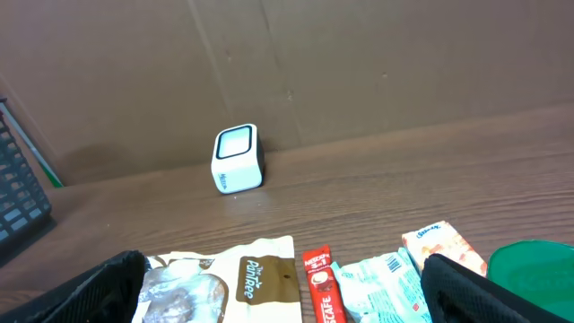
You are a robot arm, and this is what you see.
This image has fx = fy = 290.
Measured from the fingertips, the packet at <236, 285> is 9.4 inches away.
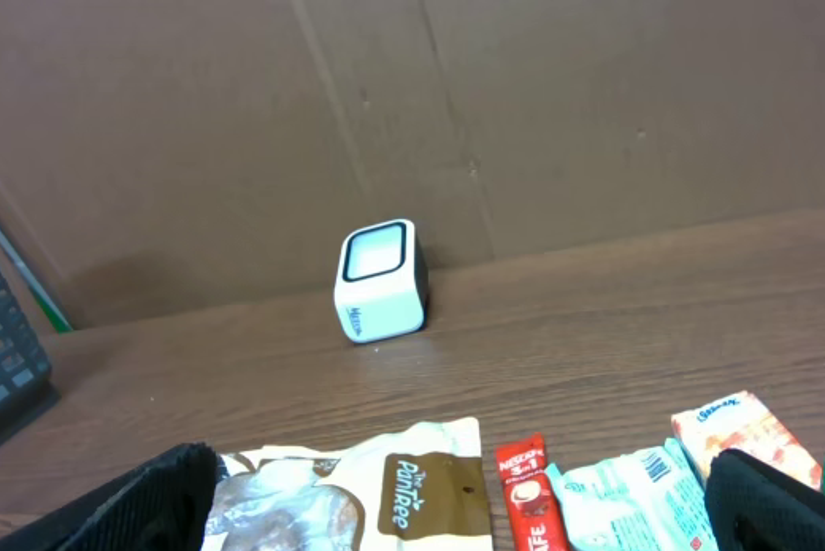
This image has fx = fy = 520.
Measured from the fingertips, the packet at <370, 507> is 9.5 inches away.
